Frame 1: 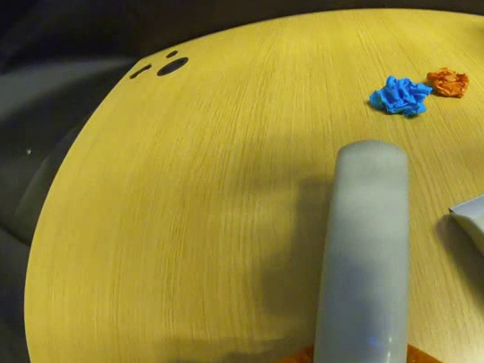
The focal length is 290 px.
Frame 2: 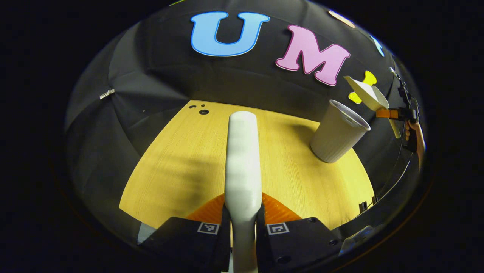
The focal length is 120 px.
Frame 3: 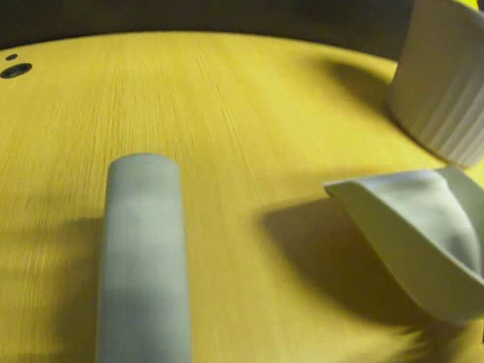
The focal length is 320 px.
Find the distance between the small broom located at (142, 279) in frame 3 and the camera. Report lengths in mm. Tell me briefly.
I'd estimate 110 millimetres.
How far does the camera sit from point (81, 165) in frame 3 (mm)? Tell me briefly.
Its depth is about 233 millimetres.
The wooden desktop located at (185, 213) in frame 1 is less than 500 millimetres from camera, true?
yep
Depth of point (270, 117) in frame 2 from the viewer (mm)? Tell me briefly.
Looks like 618 millimetres.
